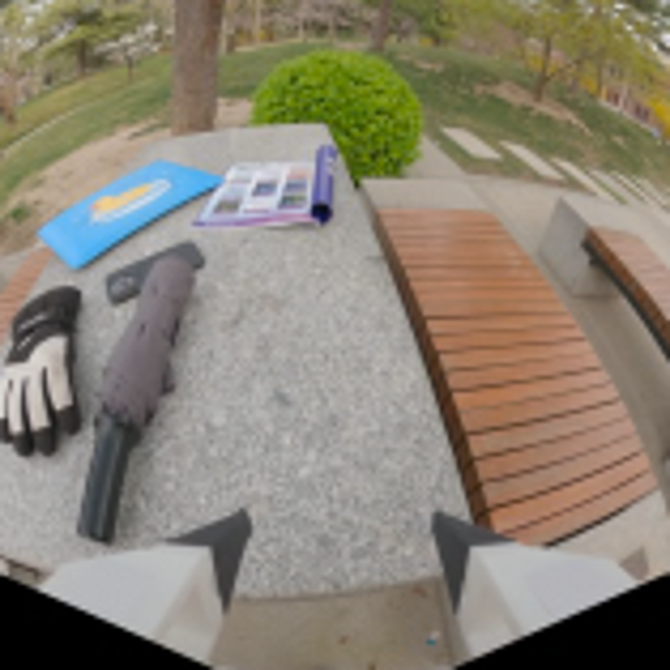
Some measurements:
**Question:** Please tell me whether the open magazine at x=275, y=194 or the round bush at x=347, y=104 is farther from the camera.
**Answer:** the round bush

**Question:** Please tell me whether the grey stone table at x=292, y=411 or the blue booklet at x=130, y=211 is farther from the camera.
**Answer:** the blue booklet

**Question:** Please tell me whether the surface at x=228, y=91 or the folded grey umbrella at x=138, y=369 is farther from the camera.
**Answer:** the surface at x=228, y=91

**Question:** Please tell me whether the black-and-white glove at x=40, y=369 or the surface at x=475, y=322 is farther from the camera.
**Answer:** the surface at x=475, y=322

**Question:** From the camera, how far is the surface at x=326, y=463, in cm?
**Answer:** 30.8 cm

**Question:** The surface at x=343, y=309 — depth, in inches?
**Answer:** 17.4 in

